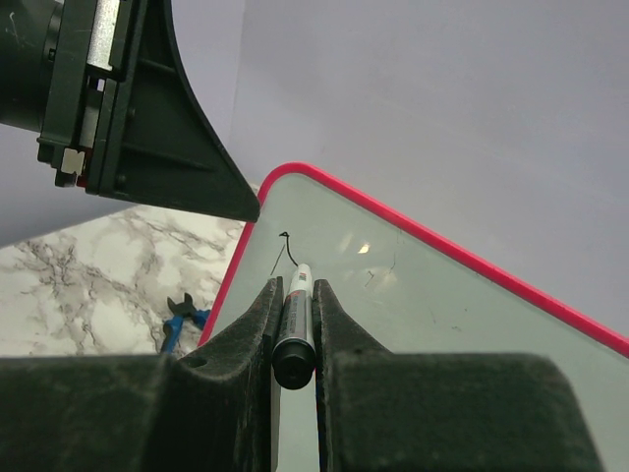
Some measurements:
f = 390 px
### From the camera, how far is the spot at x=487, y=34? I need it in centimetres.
47.6 cm

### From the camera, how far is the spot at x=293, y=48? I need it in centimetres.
63.5 cm

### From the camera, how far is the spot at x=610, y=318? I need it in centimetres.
49.8 cm

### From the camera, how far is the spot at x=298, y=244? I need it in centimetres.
22.1 cm

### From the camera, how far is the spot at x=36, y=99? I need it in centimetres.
15.5 cm

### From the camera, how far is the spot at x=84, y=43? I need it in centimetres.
14.7 cm

